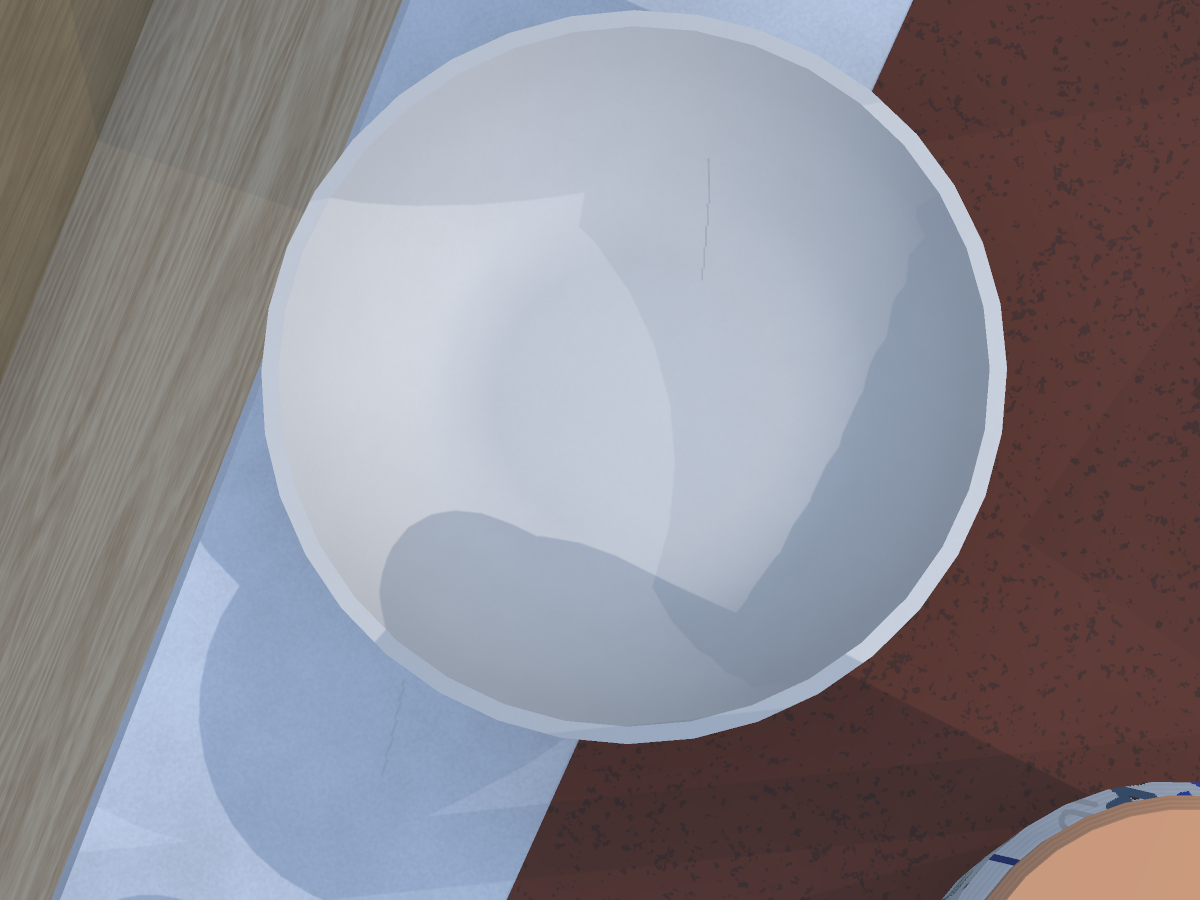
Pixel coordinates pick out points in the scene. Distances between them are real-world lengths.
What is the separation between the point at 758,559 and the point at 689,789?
0.143 feet

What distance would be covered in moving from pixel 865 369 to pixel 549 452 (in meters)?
0.060

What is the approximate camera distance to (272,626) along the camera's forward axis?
1.873 feet

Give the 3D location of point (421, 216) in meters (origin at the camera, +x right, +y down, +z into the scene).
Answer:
(-0.033, -0.043, 0.565)

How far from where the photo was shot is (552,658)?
54.9cm

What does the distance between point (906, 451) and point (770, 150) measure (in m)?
0.061

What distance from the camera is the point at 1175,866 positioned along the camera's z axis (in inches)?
16.13

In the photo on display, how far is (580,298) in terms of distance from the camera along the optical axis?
573 mm

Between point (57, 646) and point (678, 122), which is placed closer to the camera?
point (678, 122)

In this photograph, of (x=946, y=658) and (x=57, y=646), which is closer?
(x=946, y=658)

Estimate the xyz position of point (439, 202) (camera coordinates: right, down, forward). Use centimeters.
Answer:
(-3.0, -4.6, 56.6)

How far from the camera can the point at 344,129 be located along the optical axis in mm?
1434

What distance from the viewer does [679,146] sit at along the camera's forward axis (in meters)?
0.568

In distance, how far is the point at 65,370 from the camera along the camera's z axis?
1425 millimetres

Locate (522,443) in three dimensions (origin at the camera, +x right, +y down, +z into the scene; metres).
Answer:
(-0.014, -0.001, 0.569)

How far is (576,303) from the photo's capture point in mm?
572

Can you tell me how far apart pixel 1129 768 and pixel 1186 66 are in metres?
0.132

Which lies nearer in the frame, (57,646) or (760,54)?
(760,54)

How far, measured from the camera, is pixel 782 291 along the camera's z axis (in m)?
0.570

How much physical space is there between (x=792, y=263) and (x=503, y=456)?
6.4 cm

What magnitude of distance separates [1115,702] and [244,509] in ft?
0.540
